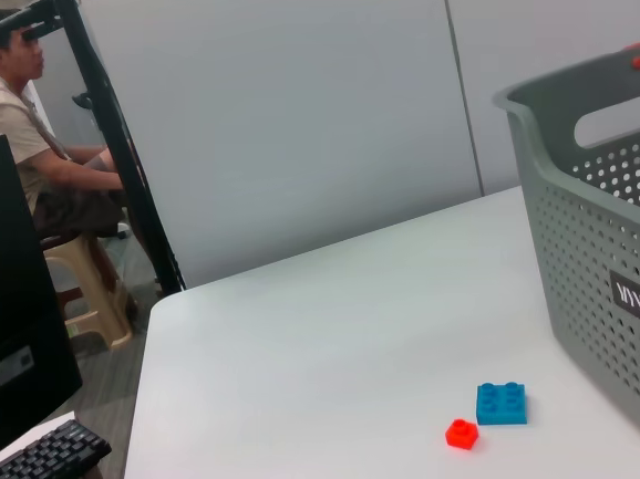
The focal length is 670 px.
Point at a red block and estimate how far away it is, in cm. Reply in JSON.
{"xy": [462, 433], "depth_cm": 43.3}
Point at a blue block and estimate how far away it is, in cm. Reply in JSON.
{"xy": [502, 402], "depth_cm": 45.4}
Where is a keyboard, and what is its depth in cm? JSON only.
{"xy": [43, 458], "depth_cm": 87.1}
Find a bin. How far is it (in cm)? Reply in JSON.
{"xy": [585, 236], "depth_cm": 38.3}
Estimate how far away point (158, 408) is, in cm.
58.0
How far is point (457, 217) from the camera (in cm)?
78.1
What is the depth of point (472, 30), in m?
0.764
